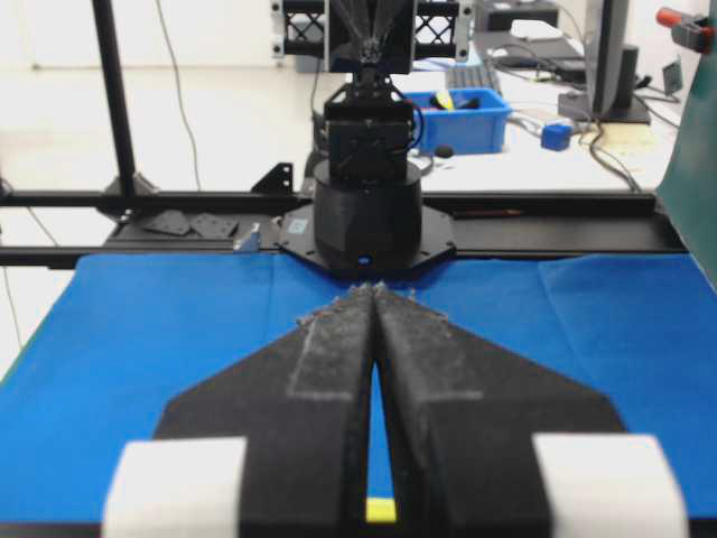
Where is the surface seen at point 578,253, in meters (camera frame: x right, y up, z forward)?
(0.196, 0.022, 0.632)

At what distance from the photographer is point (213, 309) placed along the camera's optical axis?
54.6 cm

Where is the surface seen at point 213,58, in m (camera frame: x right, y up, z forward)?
(-0.644, 1.014, 3.355)

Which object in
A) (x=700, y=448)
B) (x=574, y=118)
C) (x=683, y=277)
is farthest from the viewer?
(x=574, y=118)

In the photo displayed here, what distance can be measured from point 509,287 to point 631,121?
606mm

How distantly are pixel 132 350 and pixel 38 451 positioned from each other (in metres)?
0.103

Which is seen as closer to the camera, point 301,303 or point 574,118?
point 301,303

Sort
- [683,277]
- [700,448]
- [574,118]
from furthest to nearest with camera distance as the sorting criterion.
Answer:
[574,118] → [683,277] → [700,448]

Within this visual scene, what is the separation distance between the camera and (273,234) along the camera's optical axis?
25.89 inches

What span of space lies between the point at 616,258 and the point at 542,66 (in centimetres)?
82.2

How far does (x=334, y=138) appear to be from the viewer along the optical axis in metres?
0.540

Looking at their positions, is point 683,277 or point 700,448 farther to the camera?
point 683,277

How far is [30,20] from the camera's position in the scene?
3.299 m

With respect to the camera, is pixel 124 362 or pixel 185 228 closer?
pixel 124 362

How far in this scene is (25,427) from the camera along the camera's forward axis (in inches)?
17.06

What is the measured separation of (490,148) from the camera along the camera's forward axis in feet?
3.291

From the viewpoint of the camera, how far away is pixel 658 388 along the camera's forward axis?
46.3cm

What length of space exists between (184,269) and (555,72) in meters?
0.940

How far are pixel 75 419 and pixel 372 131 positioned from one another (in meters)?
0.283

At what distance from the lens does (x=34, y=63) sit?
3.387 meters

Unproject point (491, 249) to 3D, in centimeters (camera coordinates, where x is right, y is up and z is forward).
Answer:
(12.0, 2.6, 63.4)

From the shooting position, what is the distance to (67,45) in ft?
11.091

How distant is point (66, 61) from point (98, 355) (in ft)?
10.891
